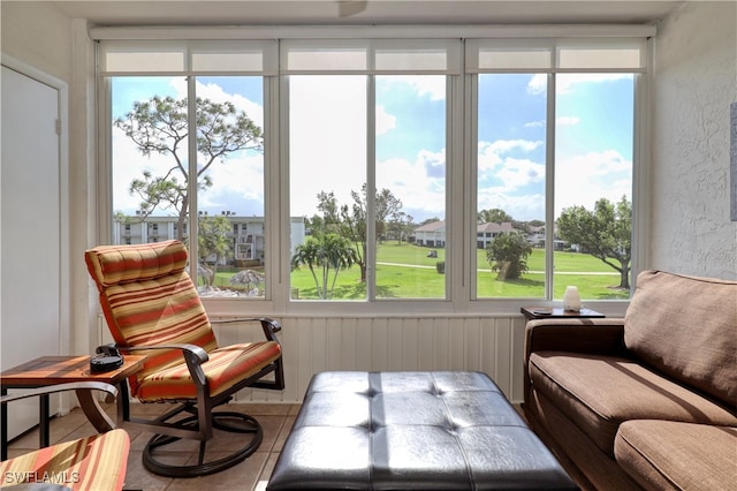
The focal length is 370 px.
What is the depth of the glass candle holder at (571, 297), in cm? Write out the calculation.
Edges: (571, 285), (571, 312)
Actual span ~ 17.4 cm
Apparent span = 312 - 285 = 27 px
Distance from the camera = focal length * actual span / apparent span = 370 * 17.4 / 27 = 238.4 cm
